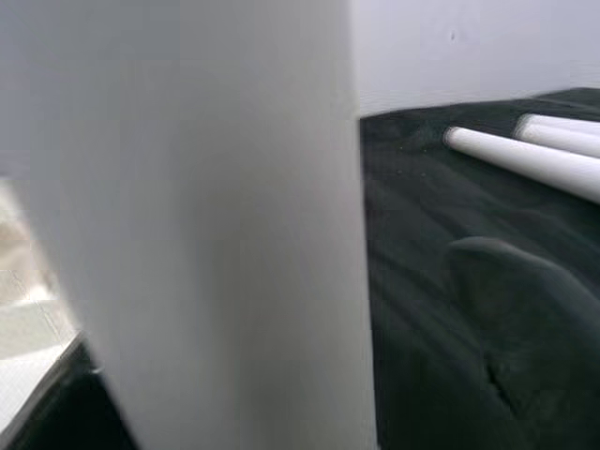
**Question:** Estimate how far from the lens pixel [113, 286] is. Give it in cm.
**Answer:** 7.2

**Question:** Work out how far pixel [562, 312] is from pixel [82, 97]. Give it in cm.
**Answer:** 8.7

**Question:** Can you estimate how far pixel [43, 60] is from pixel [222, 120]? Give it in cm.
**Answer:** 4.3

